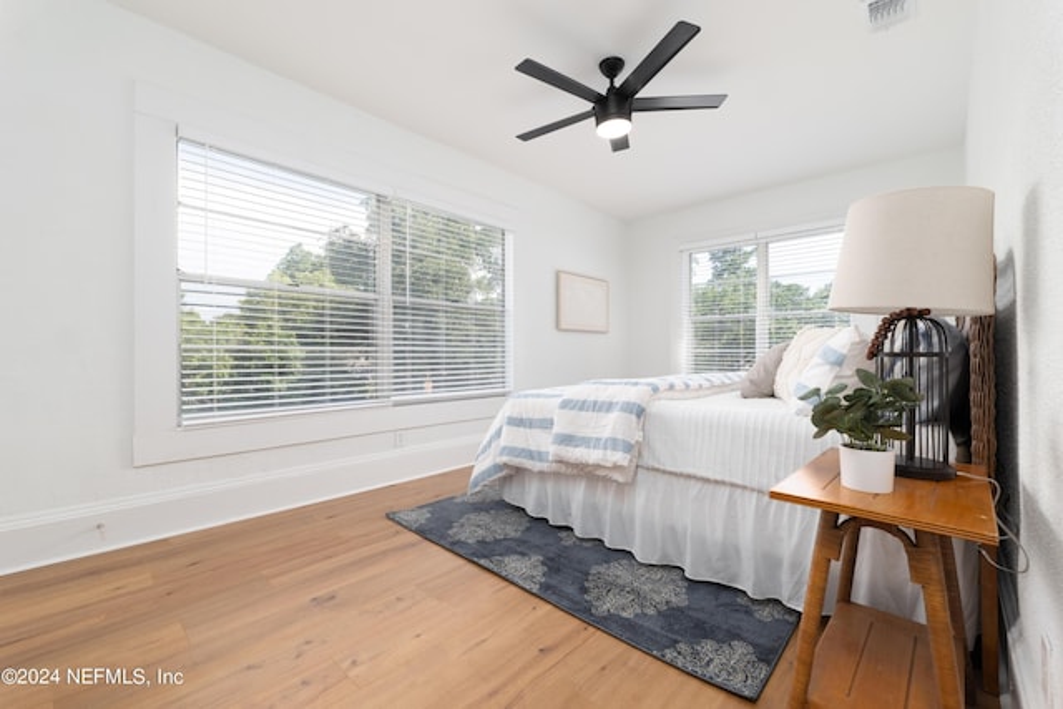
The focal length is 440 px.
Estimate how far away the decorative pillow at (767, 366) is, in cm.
228.9
